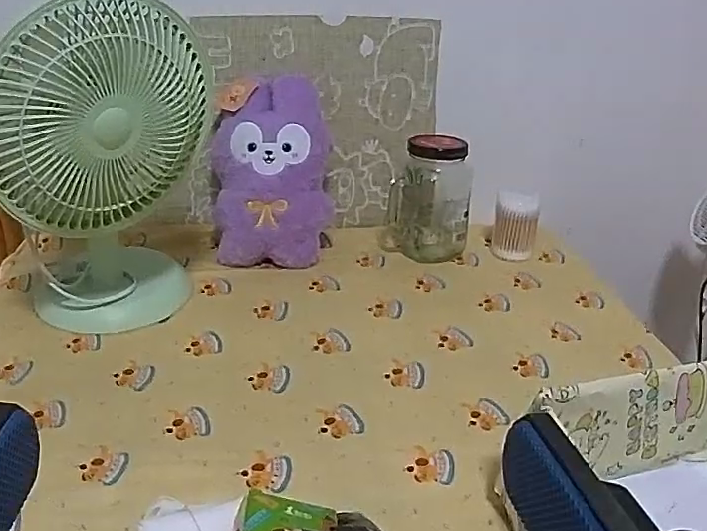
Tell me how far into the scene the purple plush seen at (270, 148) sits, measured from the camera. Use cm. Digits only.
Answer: 69.3
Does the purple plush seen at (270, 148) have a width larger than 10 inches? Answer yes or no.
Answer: No.
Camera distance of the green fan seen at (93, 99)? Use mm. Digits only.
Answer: 467
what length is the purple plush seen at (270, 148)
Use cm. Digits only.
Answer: 22.0
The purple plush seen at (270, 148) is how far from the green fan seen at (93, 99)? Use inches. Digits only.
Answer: 10.5
